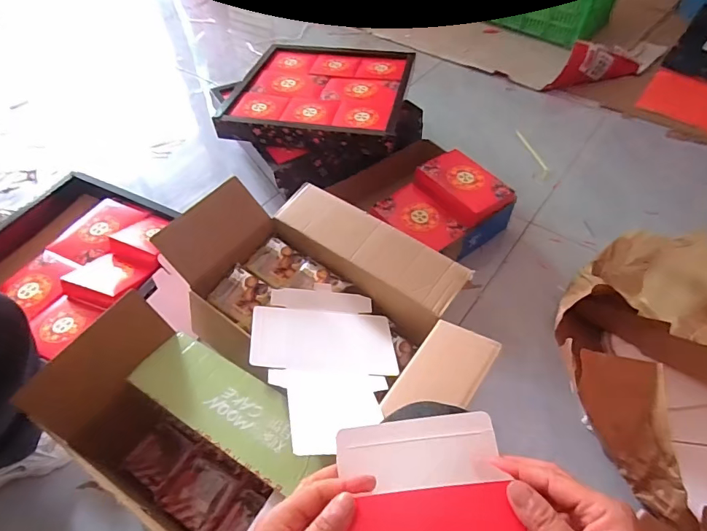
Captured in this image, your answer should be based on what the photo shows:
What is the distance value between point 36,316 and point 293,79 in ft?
2.736

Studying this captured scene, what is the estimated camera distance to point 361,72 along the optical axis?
120.7 cm

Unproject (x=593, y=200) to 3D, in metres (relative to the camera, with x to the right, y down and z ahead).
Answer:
(0.646, -0.174, 1.183)

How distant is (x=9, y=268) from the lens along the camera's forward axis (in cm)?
107.0

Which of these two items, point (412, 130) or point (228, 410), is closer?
point (228, 410)

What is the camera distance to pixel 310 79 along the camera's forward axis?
1.194 m

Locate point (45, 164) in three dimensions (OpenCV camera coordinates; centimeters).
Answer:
(-98.3, -32.2, 140.4)

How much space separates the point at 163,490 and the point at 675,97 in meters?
1.863

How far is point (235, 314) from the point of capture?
796 millimetres

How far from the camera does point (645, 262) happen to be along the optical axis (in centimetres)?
100.1

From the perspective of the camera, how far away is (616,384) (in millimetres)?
723

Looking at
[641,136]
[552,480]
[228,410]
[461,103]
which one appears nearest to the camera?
[552,480]

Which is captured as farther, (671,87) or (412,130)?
(671,87)

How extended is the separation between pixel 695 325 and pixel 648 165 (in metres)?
0.608

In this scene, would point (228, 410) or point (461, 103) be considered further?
point (461, 103)

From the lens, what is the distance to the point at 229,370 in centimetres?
65.6

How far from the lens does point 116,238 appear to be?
0.979 m

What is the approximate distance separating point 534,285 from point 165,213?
0.906 m

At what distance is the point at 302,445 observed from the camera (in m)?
0.518

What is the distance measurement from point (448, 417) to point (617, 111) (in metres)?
1.468

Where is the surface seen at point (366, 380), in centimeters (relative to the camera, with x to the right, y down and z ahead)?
(2.0, 17.7, 67.8)

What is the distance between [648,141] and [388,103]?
82.7 centimetres

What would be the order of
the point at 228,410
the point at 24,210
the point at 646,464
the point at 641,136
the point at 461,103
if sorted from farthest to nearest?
the point at 461,103 > the point at 641,136 > the point at 24,210 > the point at 646,464 > the point at 228,410
